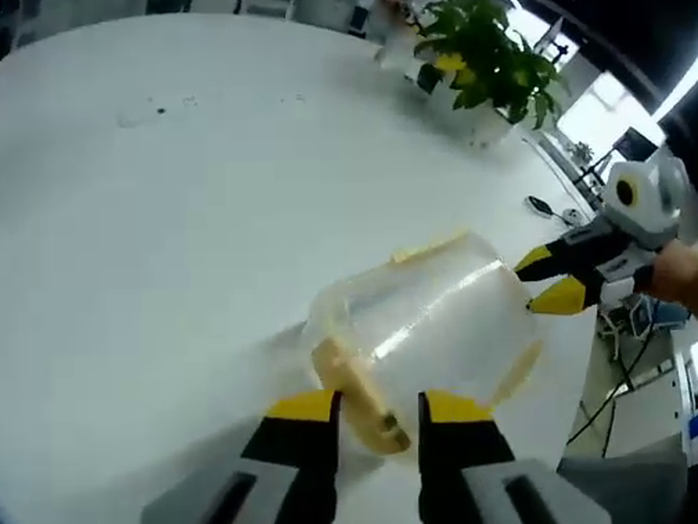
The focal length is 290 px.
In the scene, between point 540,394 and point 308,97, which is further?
point 308,97

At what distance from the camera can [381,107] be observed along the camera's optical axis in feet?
1.636

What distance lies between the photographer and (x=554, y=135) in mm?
3530

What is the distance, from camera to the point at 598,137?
3291 millimetres

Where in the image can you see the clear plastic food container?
(420, 329)

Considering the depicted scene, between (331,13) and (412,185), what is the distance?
2.471m

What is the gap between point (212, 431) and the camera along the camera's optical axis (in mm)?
137

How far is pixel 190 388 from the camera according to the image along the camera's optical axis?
14.6cm

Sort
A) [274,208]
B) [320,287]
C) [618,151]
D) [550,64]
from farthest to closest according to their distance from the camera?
1. [618,151]
2. [550,64]
3. [274,208]
4. [320,287]

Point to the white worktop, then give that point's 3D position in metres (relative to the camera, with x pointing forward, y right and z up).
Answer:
[150,218], at (0.192, -0.159, 0.033)

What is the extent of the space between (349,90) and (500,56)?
1.001 ft

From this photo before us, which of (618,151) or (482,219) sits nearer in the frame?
(482,219)

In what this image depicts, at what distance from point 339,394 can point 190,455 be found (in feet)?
0.350

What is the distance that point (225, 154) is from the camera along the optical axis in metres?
0.262

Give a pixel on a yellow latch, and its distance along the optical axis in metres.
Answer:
[359, 397], 0.119 metres

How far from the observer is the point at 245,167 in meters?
0.265

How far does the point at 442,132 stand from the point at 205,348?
0.603m

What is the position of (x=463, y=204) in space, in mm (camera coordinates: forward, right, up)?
(412, 171, 87)

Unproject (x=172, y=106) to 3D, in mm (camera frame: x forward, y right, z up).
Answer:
(268, -218, 182)

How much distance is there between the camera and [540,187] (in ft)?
2.433
